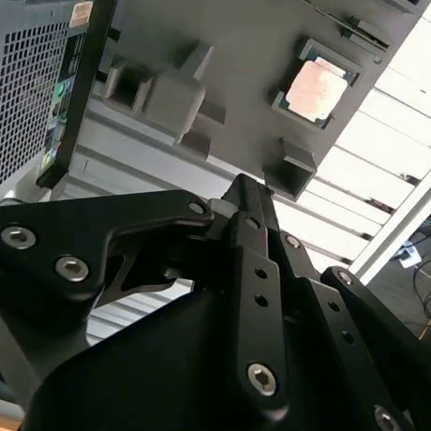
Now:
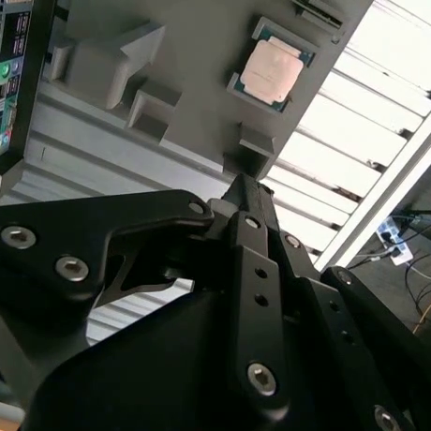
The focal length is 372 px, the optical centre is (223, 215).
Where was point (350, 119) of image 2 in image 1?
[387, 135]
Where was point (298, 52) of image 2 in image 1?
[343, 72]
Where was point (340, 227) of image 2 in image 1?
[372, 237]
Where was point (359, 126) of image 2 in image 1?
[395, 141]
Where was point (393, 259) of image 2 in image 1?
[402, 261]
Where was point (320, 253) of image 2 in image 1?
[351, 262]
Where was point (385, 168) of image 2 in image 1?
[418, 181]
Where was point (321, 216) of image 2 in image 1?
[354, 227]
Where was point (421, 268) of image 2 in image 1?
[429, 271]
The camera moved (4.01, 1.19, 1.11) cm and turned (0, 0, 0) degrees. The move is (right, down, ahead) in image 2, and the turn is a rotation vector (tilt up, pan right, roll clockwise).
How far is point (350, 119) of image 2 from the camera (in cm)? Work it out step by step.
Match in image 1: (387, 135)
Lens distortion: small
With the camera's turn undone = (387, 135) rotated by (0, 0, 0) degrees = (387, 135)
Parallax in x = 387 - 350 = 37 px
Pixels from centre = 387 - 223 = 164 px
Depth = (focal length * move right - pixels from centre * move ahead) / parallax = (372 * 4.01 - 164 * 1.11) / 37 = (1491.72 - 182.04) / 37 = 1309.68 / 37 = 35.4 cm
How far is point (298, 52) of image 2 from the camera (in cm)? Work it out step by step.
Match in image 1: (343, 72)
Lens distortion: small
With the camera's turn undone = (343, 72) rotated by (0, 0, 0) degrees = (343, 72)
Parallax in x = 343 - 298 = 45 px
Pixels from centre = 343 - 223 = 120 px
Depth = (focal length * move right - pixels from centre * move ahead) / parallax = (372 * 4.01 - 120 * 1.11) / 45 = (1491.72 - 133.2) / 45 = 1358.52 / 45 = 30.2 cm
